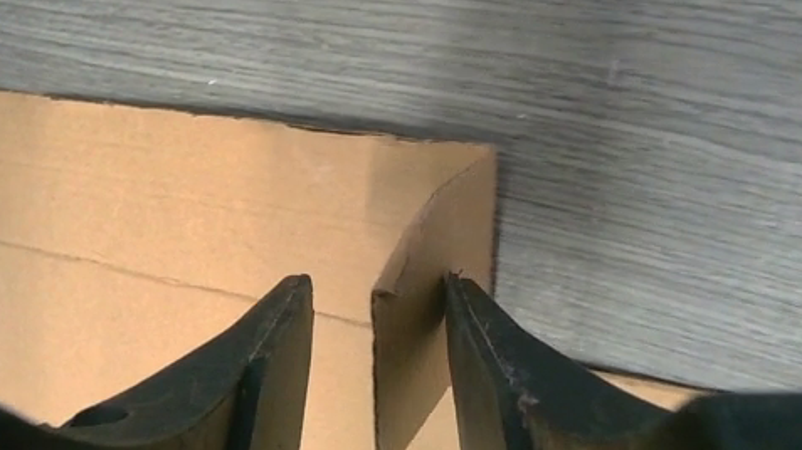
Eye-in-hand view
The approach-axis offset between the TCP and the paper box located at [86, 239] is 6.0 cm.
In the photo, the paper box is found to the left of the gripper.
